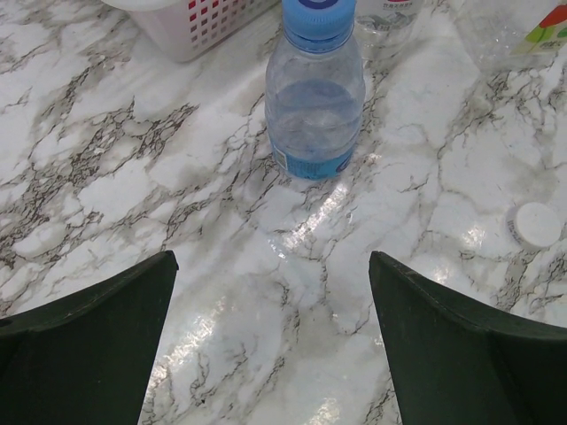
nearer to end effector the blue cap located at (317, 18) vs the loose white cap located at (538, 223) ... blue cap
